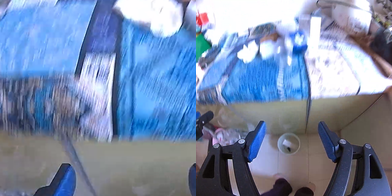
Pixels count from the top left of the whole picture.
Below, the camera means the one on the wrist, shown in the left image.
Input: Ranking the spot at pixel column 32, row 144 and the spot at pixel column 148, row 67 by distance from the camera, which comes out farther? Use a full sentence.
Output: Given the spot at pixel column 32, row 144 and the spot at pixel column 148, row 67, the farther one from the lens is the spot at pixel column 32, row 144.
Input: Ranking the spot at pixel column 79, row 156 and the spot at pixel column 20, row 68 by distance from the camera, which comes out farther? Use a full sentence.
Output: Given the spot at pixel column 79, row 156 and the spot at pixel column 20, row 68, the farther one from the lens is the spot at pixel column 79, row 156.
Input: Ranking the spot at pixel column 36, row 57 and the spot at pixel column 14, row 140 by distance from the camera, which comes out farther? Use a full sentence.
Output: Given the spot at pixel column 36, row 57 and the spot at pixel column 14, row 140, the farther one from the lens is the spot at pixel column 14, row 140.
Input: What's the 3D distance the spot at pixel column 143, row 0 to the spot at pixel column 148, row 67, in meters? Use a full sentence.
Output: In the real scene, the spot at pixel column 143, row 0 and the spot at pixel column 148, row 67 are separated by 0.153 meters, point to point.
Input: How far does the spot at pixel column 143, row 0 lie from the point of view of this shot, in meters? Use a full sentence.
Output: The z-distance from the camera to the spot at pixel column 143, row 0 is 0.309 meters.
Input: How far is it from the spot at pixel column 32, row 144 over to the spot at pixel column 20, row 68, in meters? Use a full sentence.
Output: The direct distance between the spot at pixel column 32, row 144 and the spot at pixel column 20, row 68 works out to 0.142 meters.
